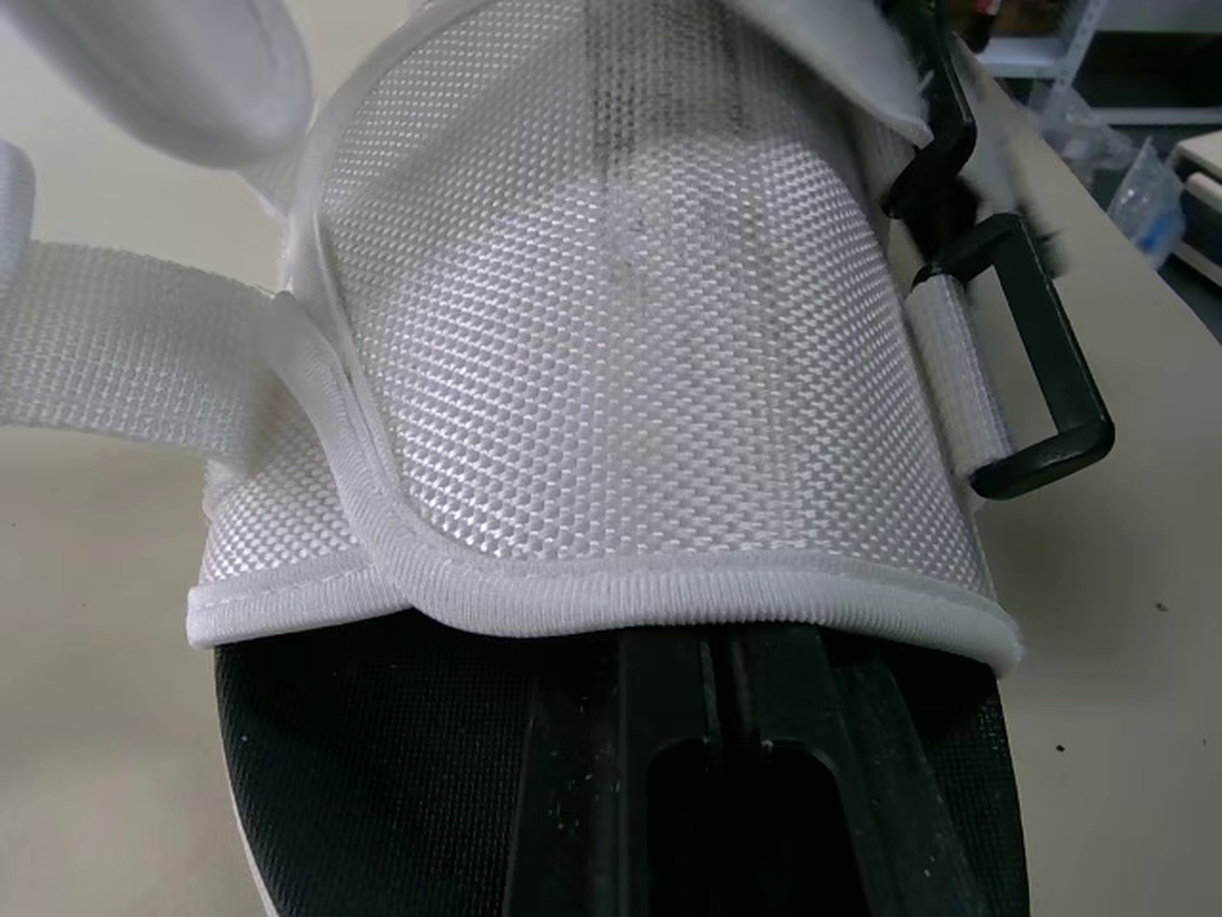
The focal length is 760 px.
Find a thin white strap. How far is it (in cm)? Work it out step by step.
Pixel: (974, 428)
Edges: (927, 279), (985, 463)
Span in pixels = √((985 - 927)² + (463 - 279)²) = 193 px
Actual span ≈ 2.6 cm
Depth = focal length × actual span / span in pixels = 760 × 2.6 / 193 = 10.2 cm
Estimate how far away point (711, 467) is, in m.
0.072
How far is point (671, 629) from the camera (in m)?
0.065
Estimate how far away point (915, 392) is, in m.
0.094
